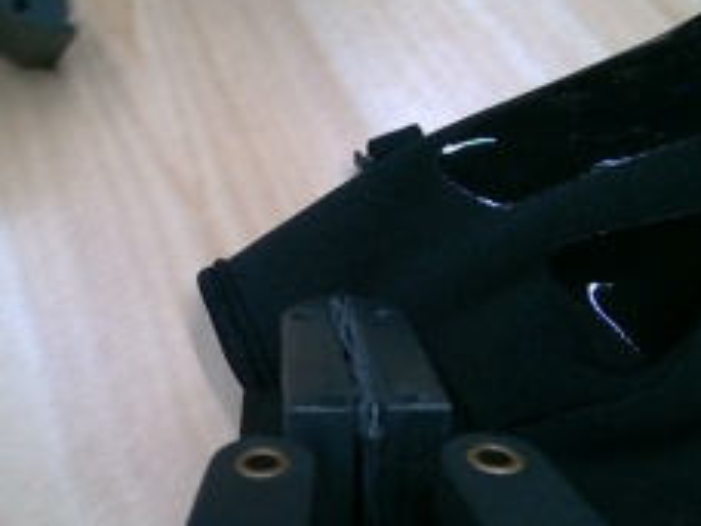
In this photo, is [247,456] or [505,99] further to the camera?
[505,99]

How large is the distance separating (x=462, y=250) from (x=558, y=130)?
0.102 feet

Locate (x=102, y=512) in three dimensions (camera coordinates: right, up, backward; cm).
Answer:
(-4.1, -4.1, -10.4)

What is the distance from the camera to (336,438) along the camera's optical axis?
73 mm

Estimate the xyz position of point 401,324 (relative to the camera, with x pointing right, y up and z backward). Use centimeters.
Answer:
(0.7, -0.8, -9.2)

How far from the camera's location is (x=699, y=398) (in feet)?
0.32

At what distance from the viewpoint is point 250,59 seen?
6.00 inches

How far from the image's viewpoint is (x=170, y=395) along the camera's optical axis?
0.11 m

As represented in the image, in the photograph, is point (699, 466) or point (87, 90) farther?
point (87, 90)

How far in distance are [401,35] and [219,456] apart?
115 mm

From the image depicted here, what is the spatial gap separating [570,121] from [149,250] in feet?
0.27

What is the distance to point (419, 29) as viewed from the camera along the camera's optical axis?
155mm

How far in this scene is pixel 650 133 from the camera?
121 millimetres

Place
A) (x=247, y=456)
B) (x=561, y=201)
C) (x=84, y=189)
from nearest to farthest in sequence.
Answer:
1. (x=247, y=456)
2. (x=561, y=201)
3. (x=84, y=189)

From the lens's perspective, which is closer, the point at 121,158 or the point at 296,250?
the point at 296,250

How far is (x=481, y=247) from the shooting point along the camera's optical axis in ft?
0.36

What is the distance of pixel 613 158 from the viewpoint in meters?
0.12

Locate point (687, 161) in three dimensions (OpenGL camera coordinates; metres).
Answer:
(0.055, 0.016, -0.117)

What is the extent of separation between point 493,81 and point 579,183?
1.60 inches

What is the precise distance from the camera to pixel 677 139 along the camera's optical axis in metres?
0.12

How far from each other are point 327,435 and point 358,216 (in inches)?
1.86

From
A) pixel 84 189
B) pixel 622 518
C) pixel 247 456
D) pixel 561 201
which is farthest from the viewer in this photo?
pixel 84 189

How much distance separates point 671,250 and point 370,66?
0.242ft
